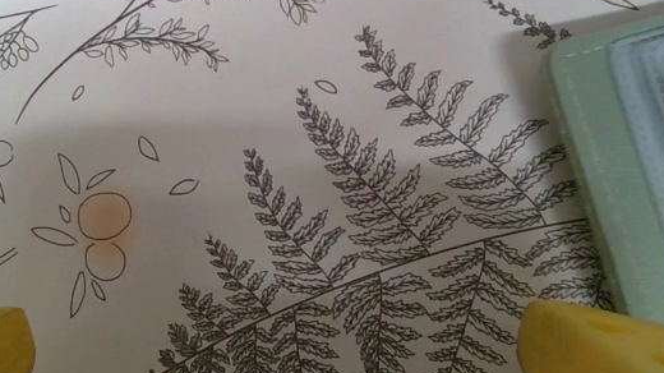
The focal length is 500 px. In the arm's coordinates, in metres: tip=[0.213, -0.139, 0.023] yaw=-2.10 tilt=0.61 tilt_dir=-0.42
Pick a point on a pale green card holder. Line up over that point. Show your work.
Pale green card holder: at (611, 77)
Going straight down, the gripper lands at: (280, 314)
Error right in the picture ≈ 0.066 m
Error up in the picture ≈ 0.046 m
Picture right, in the arm's axes = (cos(yaw), sin(yaw)) = (cos(-2.10), sin(-2.10)) = (-0.505, -0.863)
Picture up, in the arm's axes = (-sin(yaw), cos(yaw)) = (0.863, -0.505)
Move = error right * picture right + error up * picture up = 0.066 * (-0.505, -0.863) + 0.046 * (0.863, -0.505) = (0.006, -0.080) m
Goal = tip + move = (0.213, -0.139) + (0.006, -0.080) = (0.219, -0.219) m
Distance to move = sqrt(0.006^2 + (-0.080)^2) = 0.080 m
Lined up to begin with (within 0.02 m)? 0.080 >= 0.02, so no
